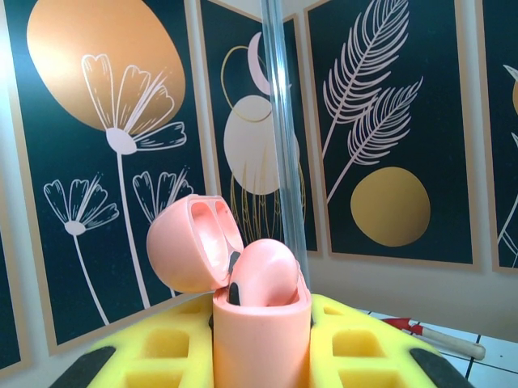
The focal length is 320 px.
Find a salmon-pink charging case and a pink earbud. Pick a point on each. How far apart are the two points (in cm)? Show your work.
Salmon-pink charging case: pixel (261, 343), depth ≈ 6.2 cm
Pink earbud: pixel (265, 272), depth ≈ 7.1 cm
Difference in the image plane ≈ 1.1 cm
Depth difference = 7.1 - 6.2 = 0.9 cm
Total distance = sqrt(difference in the image plane^2 + depth difference^2) = sqrt(1.1^2 + 0.9^2) = 1.4 cm
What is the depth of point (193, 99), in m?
0.661
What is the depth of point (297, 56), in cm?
82.2
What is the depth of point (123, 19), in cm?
55.4
